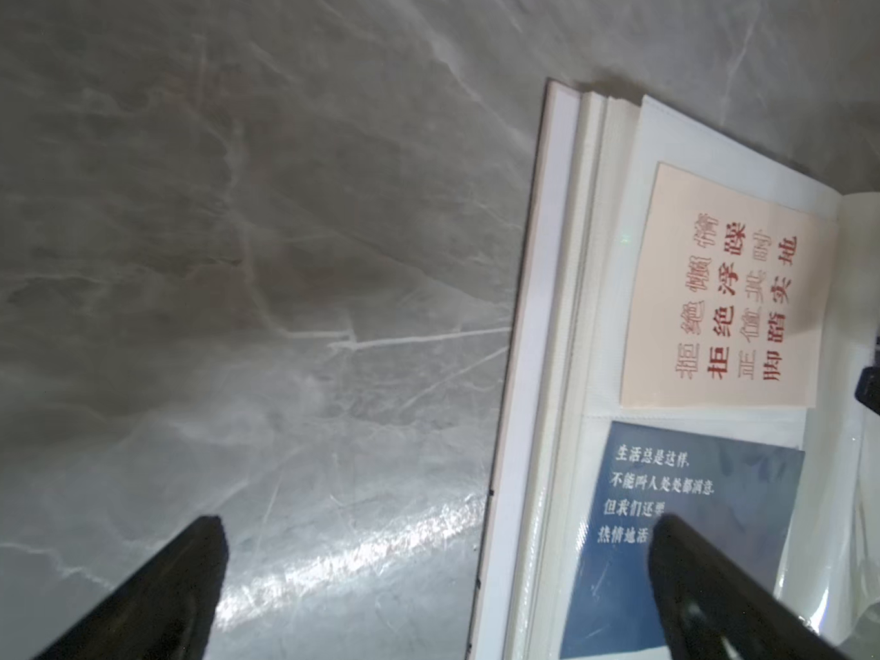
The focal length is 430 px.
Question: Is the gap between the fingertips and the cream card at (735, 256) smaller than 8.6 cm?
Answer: no

